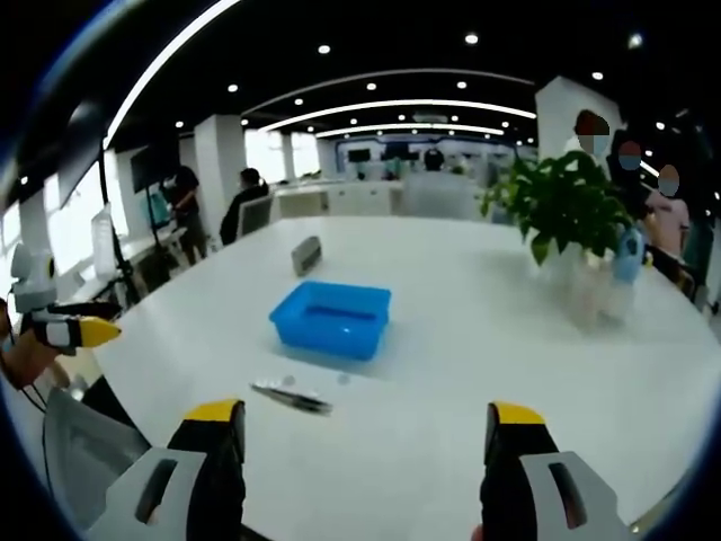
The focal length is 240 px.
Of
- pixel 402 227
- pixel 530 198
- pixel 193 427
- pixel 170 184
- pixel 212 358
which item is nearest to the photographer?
pixel 193 427

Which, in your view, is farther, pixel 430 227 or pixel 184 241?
pixel 184 241

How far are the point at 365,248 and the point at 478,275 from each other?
34.8cm

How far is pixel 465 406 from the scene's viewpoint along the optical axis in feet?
0.810

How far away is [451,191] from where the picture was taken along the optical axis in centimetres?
138.6

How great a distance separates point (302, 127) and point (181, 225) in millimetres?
4112

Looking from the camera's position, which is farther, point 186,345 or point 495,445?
point 186,345

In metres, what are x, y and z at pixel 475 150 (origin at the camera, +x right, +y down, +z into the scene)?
(2.382, -2.916, 4.083)

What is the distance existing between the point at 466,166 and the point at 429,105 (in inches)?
59.44

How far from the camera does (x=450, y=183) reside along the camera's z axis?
1.373 meters

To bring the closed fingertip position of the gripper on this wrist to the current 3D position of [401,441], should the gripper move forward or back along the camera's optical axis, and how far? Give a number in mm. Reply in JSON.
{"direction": "forward", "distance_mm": 93}

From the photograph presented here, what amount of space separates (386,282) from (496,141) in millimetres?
5367

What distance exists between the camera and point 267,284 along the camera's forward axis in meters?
0.560

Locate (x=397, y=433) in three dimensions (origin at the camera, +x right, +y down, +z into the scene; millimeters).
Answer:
(36, 162, 228)

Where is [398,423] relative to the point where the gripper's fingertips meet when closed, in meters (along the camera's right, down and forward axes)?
(0.035, 0.094, 0.114)

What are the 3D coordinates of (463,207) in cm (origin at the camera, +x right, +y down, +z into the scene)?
(64.1, -51.1, 138.9)

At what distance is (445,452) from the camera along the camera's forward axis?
19.8 cm

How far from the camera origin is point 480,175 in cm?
247.8

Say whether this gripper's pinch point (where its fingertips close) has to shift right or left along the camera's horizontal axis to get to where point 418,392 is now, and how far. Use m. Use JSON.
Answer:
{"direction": "right", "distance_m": 0.064}

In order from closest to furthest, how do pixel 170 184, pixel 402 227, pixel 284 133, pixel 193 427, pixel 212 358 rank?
pixel 193 427 < pixel 212 358 < pixel 402 227 < pixel 170 184 < pixel 284 133

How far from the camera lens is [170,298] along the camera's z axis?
0.533 m

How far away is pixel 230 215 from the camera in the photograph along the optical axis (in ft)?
5.189

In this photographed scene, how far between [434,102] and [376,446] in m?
4.702

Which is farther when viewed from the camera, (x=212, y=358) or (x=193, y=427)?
(x=212, y=358)

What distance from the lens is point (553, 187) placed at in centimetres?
33.4

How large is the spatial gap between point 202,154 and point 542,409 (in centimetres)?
421.3

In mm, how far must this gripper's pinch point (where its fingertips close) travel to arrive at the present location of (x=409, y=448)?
145
